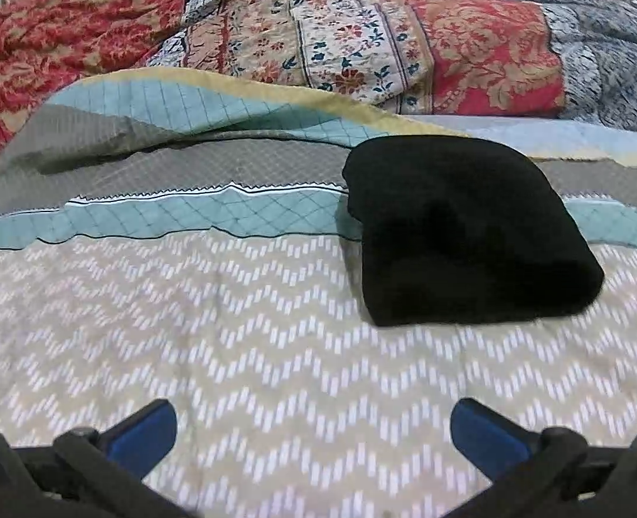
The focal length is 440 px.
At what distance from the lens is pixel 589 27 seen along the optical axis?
1.870ft

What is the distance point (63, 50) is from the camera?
710mm

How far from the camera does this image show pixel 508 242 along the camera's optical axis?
0.287 m

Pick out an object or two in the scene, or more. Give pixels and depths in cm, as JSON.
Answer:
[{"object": "bedspread", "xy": [250, 345], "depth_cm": 30.7}, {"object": "folded black pants", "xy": [470, 233], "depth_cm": 28.7}]

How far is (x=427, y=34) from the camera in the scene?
53.7cm

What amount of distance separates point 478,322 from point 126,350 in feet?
0.864

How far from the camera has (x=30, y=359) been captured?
297 mm

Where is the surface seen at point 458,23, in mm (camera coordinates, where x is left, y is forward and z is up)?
(-196, 537, 341)

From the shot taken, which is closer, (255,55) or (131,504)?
(131,504)

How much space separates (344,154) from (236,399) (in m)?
0.343

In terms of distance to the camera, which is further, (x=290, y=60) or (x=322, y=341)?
(x=290, y=60)

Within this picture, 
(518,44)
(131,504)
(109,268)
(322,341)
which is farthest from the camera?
(518,44)

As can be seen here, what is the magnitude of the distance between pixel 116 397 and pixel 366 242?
0.213 meters

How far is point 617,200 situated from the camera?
409mm

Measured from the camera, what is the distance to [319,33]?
22.19 inches

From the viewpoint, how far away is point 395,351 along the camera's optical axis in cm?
29.8

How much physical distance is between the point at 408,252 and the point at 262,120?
13.06 inches

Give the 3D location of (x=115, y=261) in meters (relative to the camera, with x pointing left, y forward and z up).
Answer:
(0.198, 0.397, 0.001)
